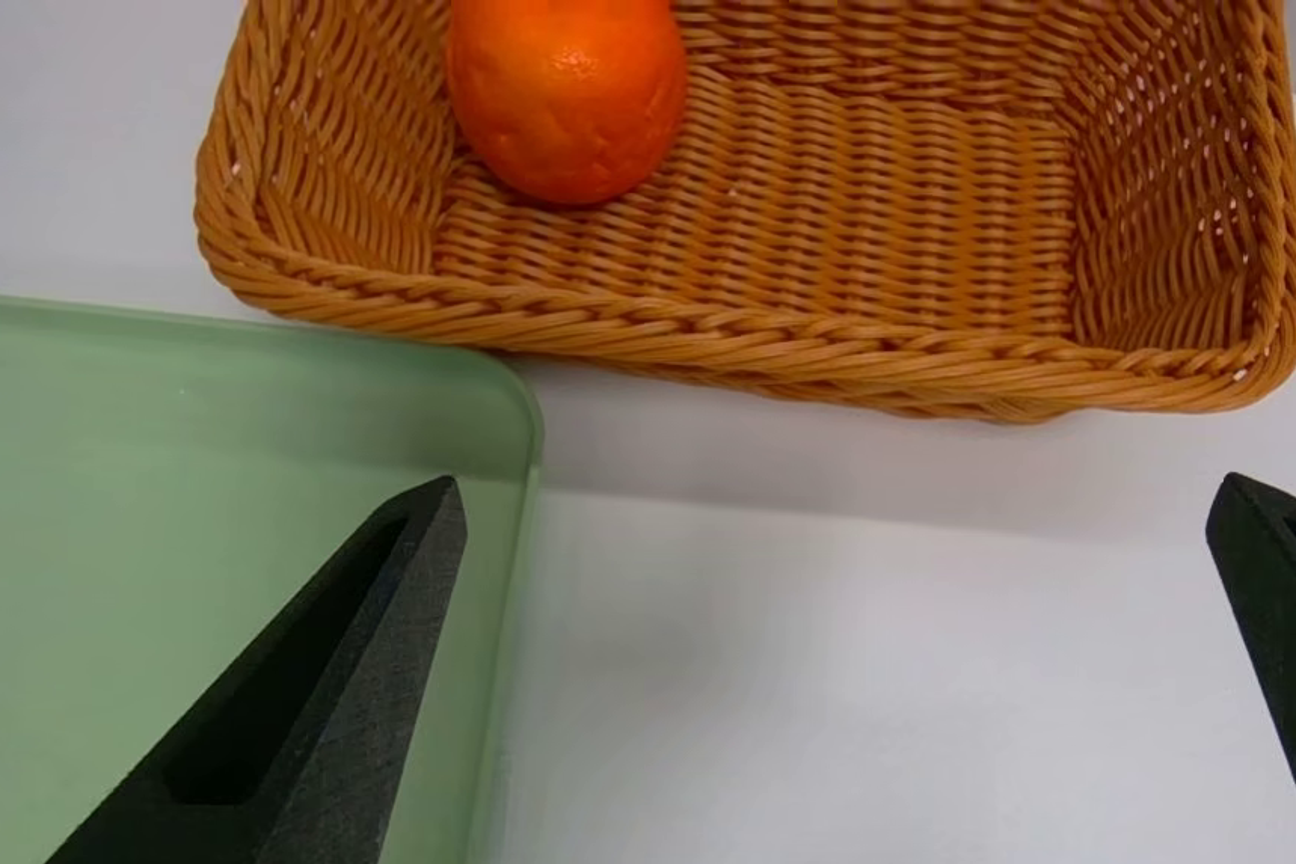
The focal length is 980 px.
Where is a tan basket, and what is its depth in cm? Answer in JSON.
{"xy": [964, 220], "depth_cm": 35.2}
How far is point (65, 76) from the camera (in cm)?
36.1
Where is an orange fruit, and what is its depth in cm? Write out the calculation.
Position in the image: (563, 65)
Edges: (451, 102), (684, 102)
Size in pixels = 684 - 451 = 233 px
True size ~ 7.1 cm
Depth = focal length * true size / size in pixels = 980 * 7.1 / 233 = 29.9 cm
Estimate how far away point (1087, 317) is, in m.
0.34
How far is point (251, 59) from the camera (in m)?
0.26
